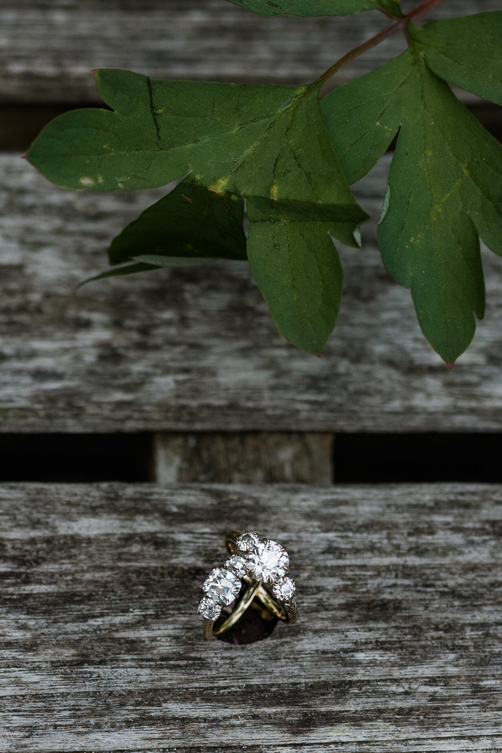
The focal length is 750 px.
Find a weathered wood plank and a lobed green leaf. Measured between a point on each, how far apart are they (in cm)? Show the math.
Weathered wood plank: pixel (244, 457), depth ≈ 20.1 cm
Lobed green leaf: pixel (220, 178), depth ≈ 15.6 cm
Difference across the image ≈ 6.3 cm
Depth difference = 20.1 - 15.6 = 4.5 cm
Distance = √(difference across the image² + depth difference²) = √(6.3² + 4.5²) = 7.7 cm
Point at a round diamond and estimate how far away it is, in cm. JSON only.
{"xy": [268, 562], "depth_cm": 16.9}
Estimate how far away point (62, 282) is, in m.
0.205
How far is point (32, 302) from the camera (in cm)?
20.3
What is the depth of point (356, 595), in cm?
18.1
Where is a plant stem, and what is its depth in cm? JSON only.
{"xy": [361, 49], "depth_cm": 15.6}
